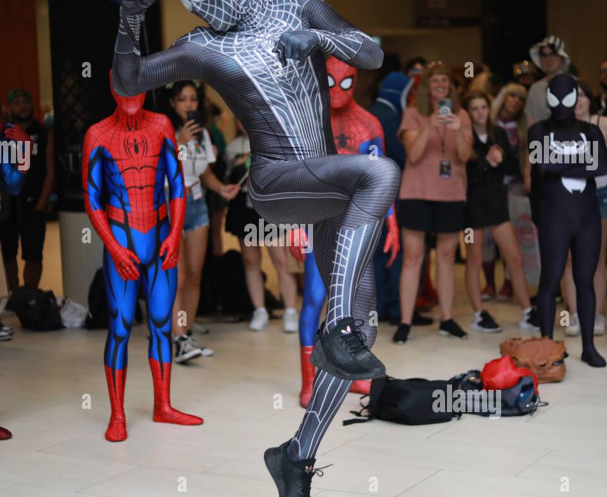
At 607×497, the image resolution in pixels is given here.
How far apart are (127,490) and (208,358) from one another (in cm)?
271

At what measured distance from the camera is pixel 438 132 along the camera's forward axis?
721cm

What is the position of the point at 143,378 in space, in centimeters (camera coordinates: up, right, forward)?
(-77, -95, 648)

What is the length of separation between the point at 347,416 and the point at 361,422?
0.46 ft

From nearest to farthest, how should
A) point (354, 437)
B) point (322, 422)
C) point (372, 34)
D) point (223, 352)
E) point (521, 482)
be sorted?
point (322, 422) < point (521, 482) < point (354, 437) < point (223, 352) < point (372, 34)

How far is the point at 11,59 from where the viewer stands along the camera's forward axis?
48.7ft

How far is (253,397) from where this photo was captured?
19.5 ft

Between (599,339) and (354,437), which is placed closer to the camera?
(354,437)

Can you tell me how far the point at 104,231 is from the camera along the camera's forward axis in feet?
16.4

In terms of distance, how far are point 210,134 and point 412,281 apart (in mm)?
1902

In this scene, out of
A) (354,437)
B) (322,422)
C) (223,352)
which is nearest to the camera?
(322,422)

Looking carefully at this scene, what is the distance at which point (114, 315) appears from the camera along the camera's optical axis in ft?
17.0

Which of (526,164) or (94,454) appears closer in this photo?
(94,454)

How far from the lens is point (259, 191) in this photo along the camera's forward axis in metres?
3.41

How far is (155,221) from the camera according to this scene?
5172mm

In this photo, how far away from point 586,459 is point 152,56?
8.44 ft

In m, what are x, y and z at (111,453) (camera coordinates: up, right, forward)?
(-0.93, -0.87, 4.94)

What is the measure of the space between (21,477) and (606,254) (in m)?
4.79

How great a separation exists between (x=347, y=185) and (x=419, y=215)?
4.16 meters

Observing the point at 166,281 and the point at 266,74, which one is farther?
the point at 166,281

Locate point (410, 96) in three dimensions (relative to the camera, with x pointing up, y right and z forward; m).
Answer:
(1.08, 0.76, 7.82)

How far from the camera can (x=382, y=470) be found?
4565 millimetres

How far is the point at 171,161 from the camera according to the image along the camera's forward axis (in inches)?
205
